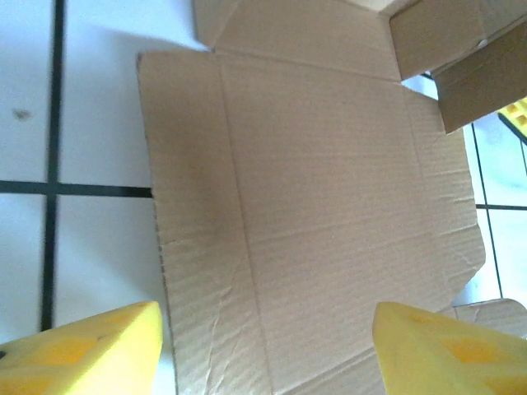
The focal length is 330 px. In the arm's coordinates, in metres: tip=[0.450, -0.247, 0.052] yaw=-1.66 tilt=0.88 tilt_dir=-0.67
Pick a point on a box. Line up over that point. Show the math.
Box: at (314, 197)
Going straight down, the gripper lands at: (207, 307)
Offset right in the image ≈ 0.055 m
Offset up in the image ≈ 0.052 m
Image right, in the arm's axes = (cos(yaw), sin(yaw)) = (cos(-1.66), sin(-1.66)) = (-0.089, -0.996)
Image up, in the arm's axes = (-sin(yaw), cos(yaw)) = (0.996, -0.089)
Move = offset right * image right + offset up * image up = 0.055 * (-0.089, -0.996) + 0.052 * (0.996, -0.089) = (0.047, -0.059) m
Target = tip + move = (0.450, -0.247) + (0.047, -0.059) = (0.497, -0.306) m
Distance to move = sqrt(0.047^2 + (-0.059)^2) = 0.075 m
Lined up before moving (within 0.02 m)? 0.075 >= 0.02, so no
